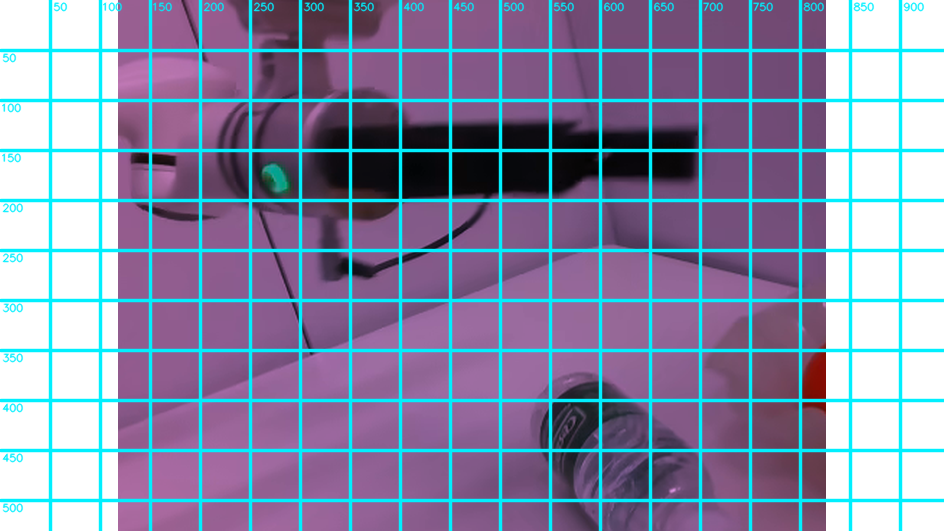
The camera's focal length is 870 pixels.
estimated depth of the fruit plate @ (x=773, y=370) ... 50 centimetres
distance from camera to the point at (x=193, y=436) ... 76 centimetres
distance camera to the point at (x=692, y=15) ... 72 centimetres
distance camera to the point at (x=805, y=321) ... 54 centimetres
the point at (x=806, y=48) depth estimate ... 60 centimetres
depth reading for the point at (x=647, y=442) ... 42 centimetres
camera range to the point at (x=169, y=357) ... 86 centimetres
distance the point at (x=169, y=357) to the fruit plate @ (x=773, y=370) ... 58 centimetres
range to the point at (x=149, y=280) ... 84 centimetres
